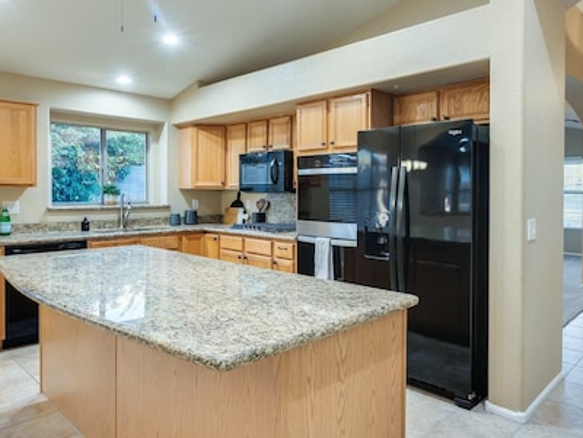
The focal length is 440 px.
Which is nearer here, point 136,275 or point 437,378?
point 136,275

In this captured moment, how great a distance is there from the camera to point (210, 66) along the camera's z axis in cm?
489

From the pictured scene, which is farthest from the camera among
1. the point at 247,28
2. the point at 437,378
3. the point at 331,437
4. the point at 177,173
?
the point at 177,173

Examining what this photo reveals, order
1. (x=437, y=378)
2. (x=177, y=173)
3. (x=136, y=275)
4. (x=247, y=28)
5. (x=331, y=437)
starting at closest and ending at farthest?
(x=331, y=437) → (x=136, y=275) → (x=437, y=378) → (x=247, y=28) → (x=177, y=173)

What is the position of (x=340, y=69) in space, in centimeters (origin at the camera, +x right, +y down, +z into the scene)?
(41, -124, 358)

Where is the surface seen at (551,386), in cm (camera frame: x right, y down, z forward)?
(175, 112, 284)

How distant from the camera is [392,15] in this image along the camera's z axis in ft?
13.1

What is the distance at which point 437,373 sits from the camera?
2831mm

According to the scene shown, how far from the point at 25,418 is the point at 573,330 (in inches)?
173

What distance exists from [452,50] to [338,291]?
1.87m

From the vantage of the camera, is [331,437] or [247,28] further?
[247,28]

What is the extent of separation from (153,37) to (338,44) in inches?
69.7

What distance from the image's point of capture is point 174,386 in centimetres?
177

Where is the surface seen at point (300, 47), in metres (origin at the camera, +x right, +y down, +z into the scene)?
(0.12, -1.81, 4.61)

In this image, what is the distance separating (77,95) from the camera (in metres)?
5.00

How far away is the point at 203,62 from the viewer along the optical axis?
4.76 metres

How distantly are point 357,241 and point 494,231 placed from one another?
1.04m

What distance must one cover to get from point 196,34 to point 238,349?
3653 millimetres

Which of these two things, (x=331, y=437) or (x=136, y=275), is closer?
(x=331, y=437)

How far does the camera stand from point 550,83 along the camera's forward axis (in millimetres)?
2642

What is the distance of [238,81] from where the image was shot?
467 centimetres

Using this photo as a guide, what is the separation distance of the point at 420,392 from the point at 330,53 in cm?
270

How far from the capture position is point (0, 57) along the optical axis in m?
4.27
